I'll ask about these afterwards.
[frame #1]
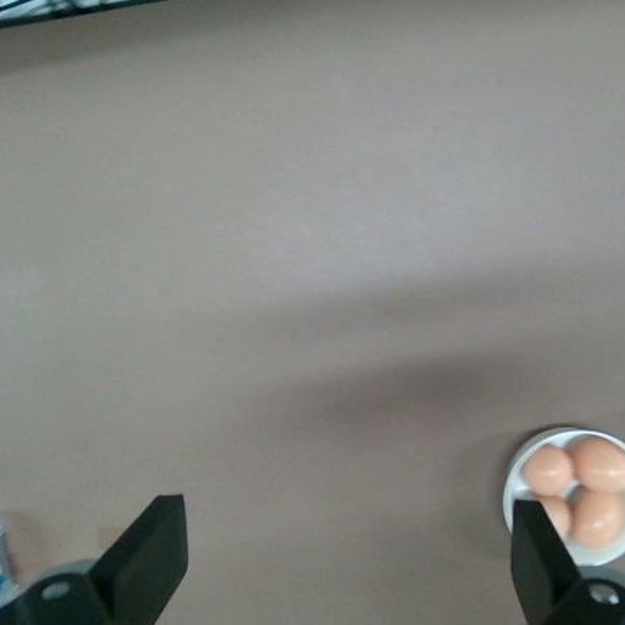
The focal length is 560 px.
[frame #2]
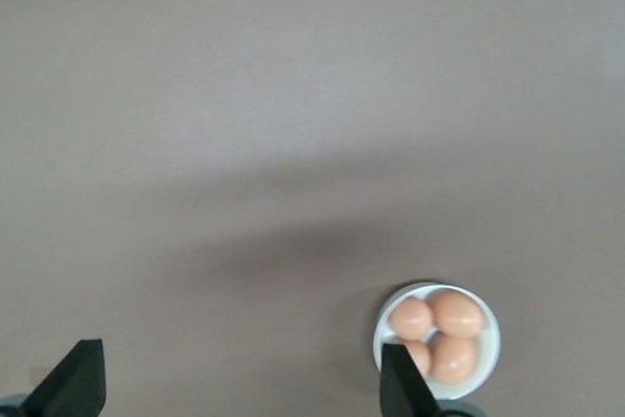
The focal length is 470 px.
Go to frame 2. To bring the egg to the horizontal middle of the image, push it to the left.
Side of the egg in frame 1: right.
